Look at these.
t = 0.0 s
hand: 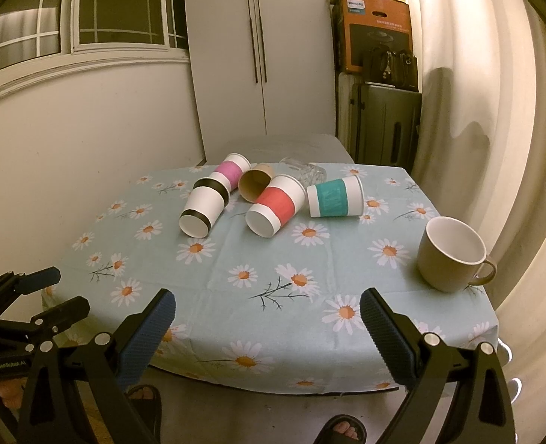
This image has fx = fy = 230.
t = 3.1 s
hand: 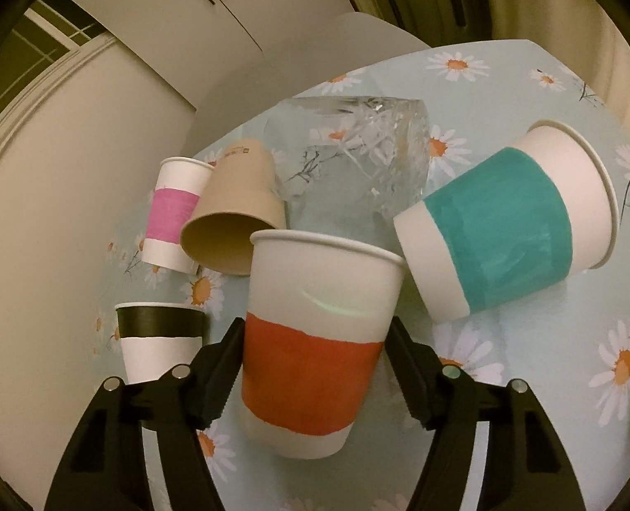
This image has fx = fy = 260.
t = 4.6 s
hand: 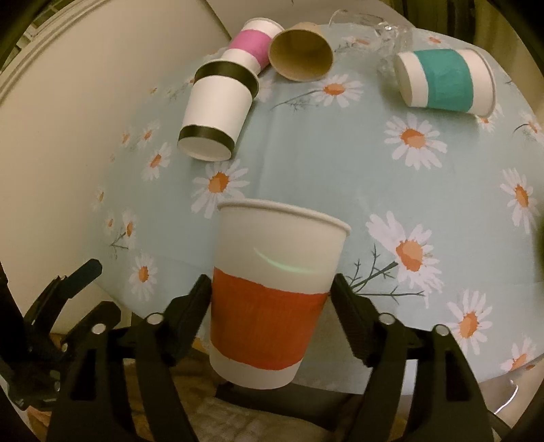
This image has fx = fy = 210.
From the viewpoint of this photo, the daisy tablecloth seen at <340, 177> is 0.151 meters away.
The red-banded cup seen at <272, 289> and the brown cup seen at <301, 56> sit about 0.243 meters from each other.
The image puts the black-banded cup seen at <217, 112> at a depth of 0.157 meters.
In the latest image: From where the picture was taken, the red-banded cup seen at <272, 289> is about 0.081 meters away.
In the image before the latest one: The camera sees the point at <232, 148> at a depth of 0.172 meters.
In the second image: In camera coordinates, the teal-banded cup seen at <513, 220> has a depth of 0.065 meters.
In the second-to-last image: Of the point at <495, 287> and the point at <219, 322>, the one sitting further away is the point at <219, 322>.
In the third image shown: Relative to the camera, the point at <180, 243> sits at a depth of 0.190 meters.
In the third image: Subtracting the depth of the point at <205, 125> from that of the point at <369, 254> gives -0.027 meters.
